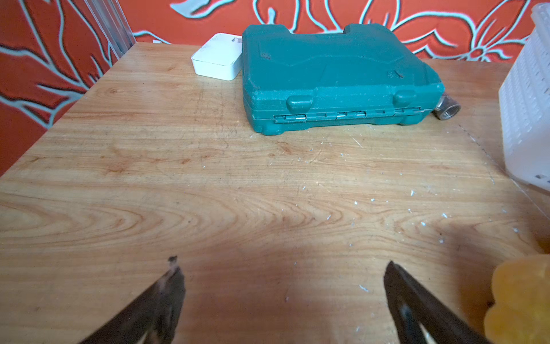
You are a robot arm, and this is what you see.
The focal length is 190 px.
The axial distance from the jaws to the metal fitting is 200 mm.
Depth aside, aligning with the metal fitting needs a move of 227 mm to the right and 37 mm up.
